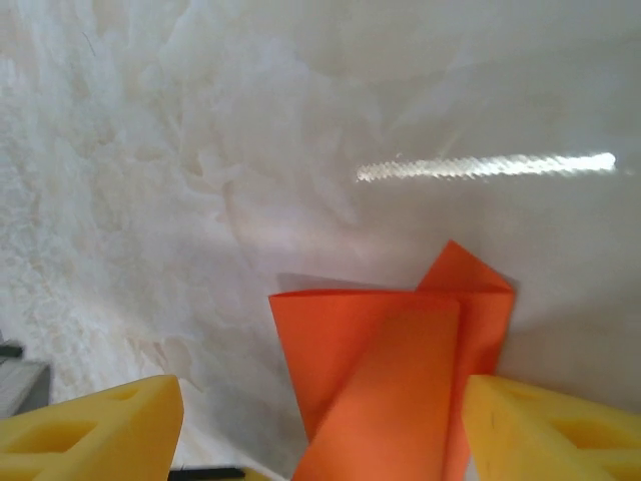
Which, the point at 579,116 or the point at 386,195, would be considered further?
the point at 386,195

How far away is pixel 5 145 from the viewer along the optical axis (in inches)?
11.90

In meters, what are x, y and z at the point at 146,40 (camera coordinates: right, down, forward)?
(-0.066, -0.078, 0.148)

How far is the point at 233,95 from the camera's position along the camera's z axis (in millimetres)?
126

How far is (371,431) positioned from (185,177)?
113 millimetres

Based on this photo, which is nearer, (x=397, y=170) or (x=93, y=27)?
(x=397, y=170)

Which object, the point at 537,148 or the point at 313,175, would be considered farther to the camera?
the point at 313,175

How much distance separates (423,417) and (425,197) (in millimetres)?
57

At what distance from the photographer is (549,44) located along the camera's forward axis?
71mm

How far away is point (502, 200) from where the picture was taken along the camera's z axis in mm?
83

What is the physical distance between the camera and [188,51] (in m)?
0.134

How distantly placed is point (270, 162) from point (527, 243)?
0.076m

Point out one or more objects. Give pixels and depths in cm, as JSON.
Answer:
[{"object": "folded paper", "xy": [386, 361], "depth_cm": 10.2}]

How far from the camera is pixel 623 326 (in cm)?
7.5

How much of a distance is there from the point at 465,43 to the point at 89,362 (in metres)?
0.338

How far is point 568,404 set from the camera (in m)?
0.073

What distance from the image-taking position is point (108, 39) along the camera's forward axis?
165mm

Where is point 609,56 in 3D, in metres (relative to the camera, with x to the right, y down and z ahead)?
(0.049, -0.032, 0.066)
